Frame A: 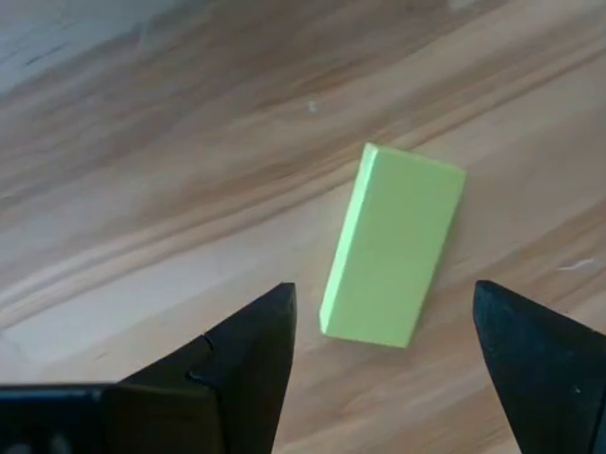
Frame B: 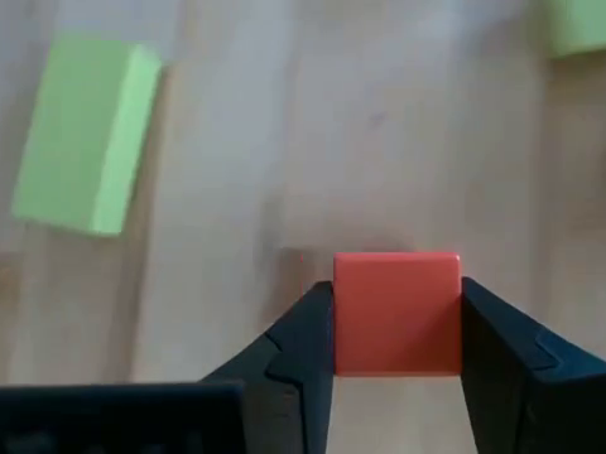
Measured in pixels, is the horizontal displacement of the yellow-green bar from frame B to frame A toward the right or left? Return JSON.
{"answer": "right"}
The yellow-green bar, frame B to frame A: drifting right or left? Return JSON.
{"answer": "right"}
